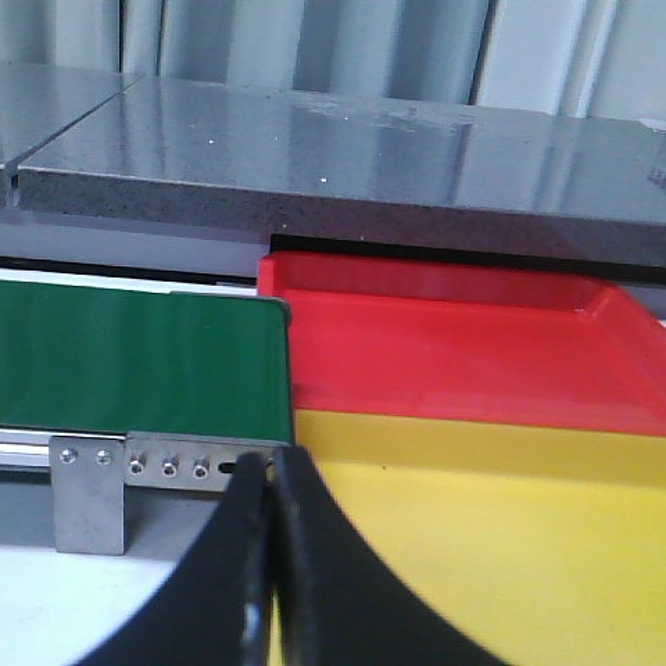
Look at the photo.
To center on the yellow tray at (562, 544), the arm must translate right.
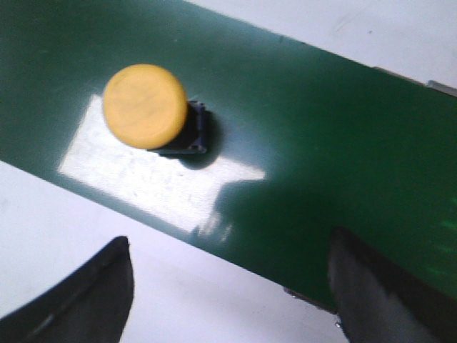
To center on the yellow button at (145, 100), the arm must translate left.
